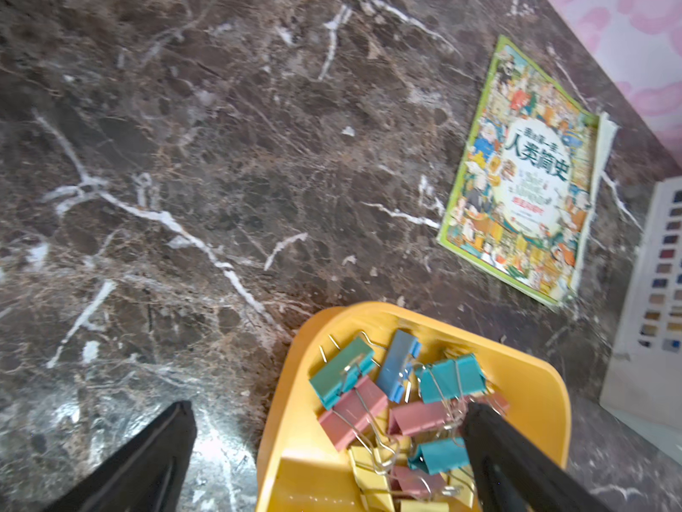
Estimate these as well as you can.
Q1. Is the point at [9, 248] less than 3 in from the camera?
A1. No.

Q2. Tell me the distance from the camera to the point at [313, 149].
A2. Its depth is about 9.0 in.

Q3. depth from camera for the point at [592, 104]
A3. The camera is 15.0 in from the point at [592, 104].

Q4. I want to know how far the point at [2, 248] is from the camera.
A4. Looks like 6.0 in.

Q5. Please determine whether the point at [611, 235] is closer to the camera than the point at [547, 202].
A5. No.

Q6. The point at [617, 172] — depth?
A6. The point at [617, 172] sits about 15.8 in away.

Q7. Say how far the point at [547, 202] is from the point at [9, 248].
A7. About 18.0 in apart.

